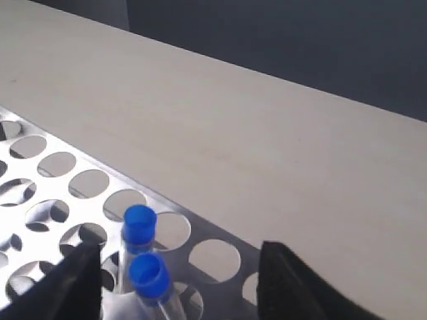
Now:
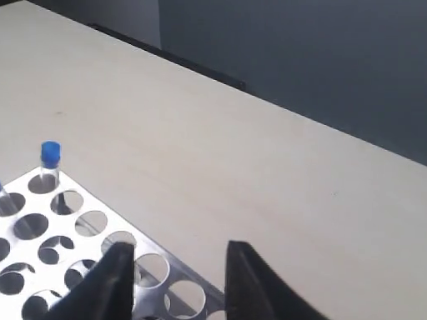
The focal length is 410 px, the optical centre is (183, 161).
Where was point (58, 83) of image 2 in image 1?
[13, 55]
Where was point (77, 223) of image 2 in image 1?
[13, 149]
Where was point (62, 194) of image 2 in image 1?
[0, 125]
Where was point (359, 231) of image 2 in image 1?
[324, 169]
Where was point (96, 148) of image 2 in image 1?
[51, 110]
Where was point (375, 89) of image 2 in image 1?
[340, 58]
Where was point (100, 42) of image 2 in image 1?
[59, 19]
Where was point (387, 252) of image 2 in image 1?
[352, 186]
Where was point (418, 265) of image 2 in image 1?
[383, 196]
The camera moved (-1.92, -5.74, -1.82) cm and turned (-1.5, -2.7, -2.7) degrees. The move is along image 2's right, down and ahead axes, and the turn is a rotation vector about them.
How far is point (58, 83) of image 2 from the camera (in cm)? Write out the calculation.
In image 1: (13, 55)
Lens distortion: small
With the camera's turn undone = (13, 55) rotated by (1.5, 2.7, 2.7) degrees = (39, 38)
Disparity in y = 38 - 83 = -45 px
Pixels from centre = 38 - 161 = -123 px
Depth = (focal length * move down - pixels from centre * move ahead) / disparity = (410 * (-5.74) - (-123) * (-1.82)) / (-45) = (-2353.4 - 223.86) / (-45) = -2577.26 / (-45) = 57.3 cm
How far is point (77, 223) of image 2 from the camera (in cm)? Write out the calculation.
In image 1: (13, 149)
Lens distortion: small
With the camera's turn undone = (13, 149) rotated by (1.5, 2.7, 2.7) degrees = (36, 131)
Disparity in y = 131 - 223 = -92 px
Pixels from centre = 131 - 161 = -30 px
Depth = (focal length * move down - pixels from centre * move ahead) / disparity = (410 * (-5.74) - (-30) * (-1.82)) / (-92) = (-2353.4 - 54.6) / (-92) = -2408 / (-92) = 26.2 cm
